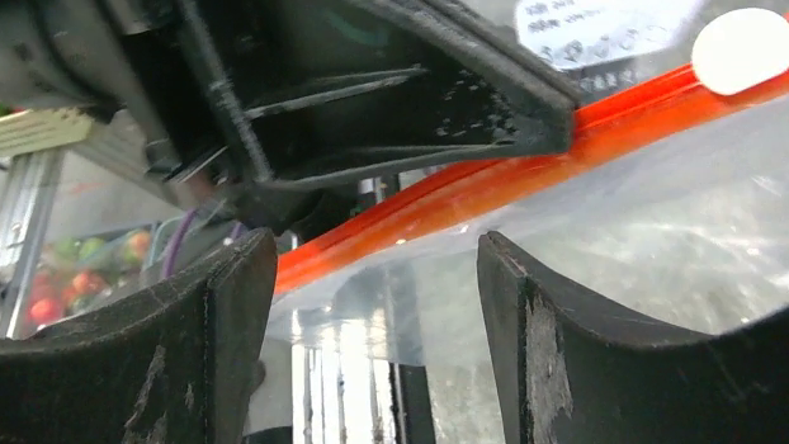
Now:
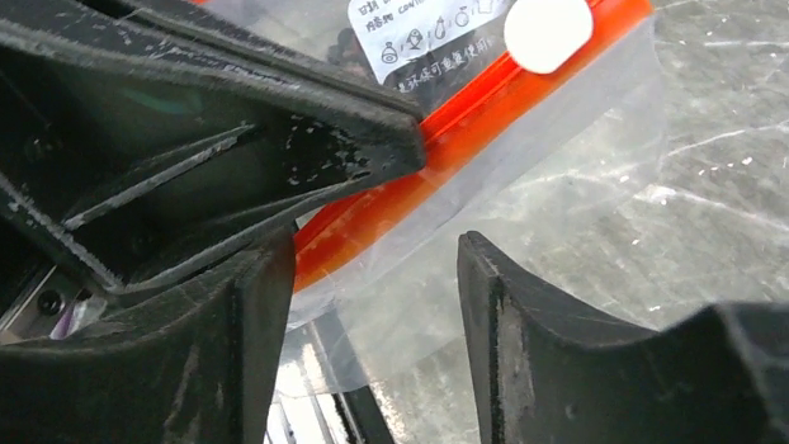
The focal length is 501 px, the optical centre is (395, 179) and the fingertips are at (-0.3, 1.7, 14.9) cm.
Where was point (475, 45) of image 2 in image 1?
[632, 70]
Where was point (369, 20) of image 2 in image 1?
[533, 21]
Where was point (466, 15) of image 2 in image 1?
[632, 39]
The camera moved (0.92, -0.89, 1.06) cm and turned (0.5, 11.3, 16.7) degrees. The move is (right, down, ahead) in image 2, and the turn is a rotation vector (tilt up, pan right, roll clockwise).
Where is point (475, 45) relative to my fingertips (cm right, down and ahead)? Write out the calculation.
Same point in image 1: (632, 70)
Lens distortion: small, but there's too little parallax to triangulate reliably
Depth by eye ≈ 32.5 cm
Right of the camera = (x - centre x) × depth / focal length = (475 - 395) × 32.5 / 501 = 5.2 cm
Down from the camera = (y - centre y) × depth / focal length = (45 - 179) × 32.5 / 501 = -8.7 cm
From the fingertips = (right, down, depth) - fingertips = (5.2, -8.7, 32.5) - (-0.3, 1.7, 14.9) = (5.5, -10.4, 17.6) cm
Between the fingers? no
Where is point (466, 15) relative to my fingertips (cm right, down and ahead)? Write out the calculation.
Same point in image 1: (632, 39)
Lens distortion: small, but there's too little parallax to triangulate reliably
Depth by eye ≈ 31.9 cm
Right of the camera = (x - centre x) × depth / focal length = (466 - 395) × 31.9 / 501 = 4.5 cm
Down from the camera = (y - centre y) × depth / focal length = (15 - 179) × 31.9 / 501 = -10.4 cm
From the fingertips = (right, down, depth) - fingertips = (4.5, -10.4, 31.9) - (-0.3, 1.7, 14.9) = (4.8, -12.1, 17.0) cm
Between the fingers? no
